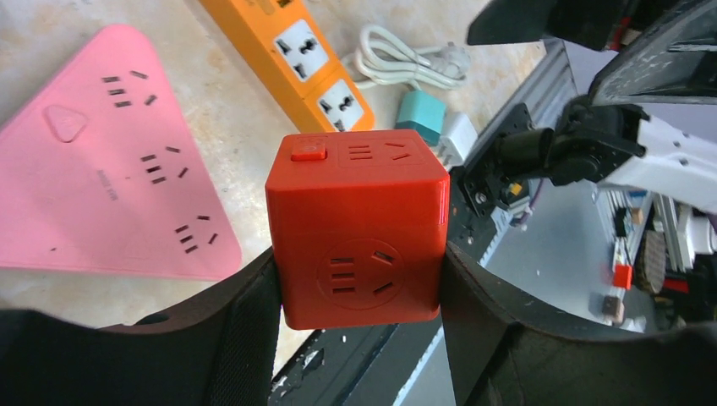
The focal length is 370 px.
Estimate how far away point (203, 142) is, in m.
0.244
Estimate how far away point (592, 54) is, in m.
0.630
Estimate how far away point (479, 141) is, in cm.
46.2
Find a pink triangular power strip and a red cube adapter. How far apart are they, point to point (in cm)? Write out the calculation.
Pink triangular power strip: at (111, 205), depth ≈ 17.7 cm
Red cube adapter: at (359, 183), depth ≈ 11.2 cm
Difference across the image ≈ 12.3 cm
Depth difference = 17.7 - 11.2 = 6.5 cm
Distance = √(difference across the image² + depth difference²) = √(12.3² + 6.5²) = 13.9 cm
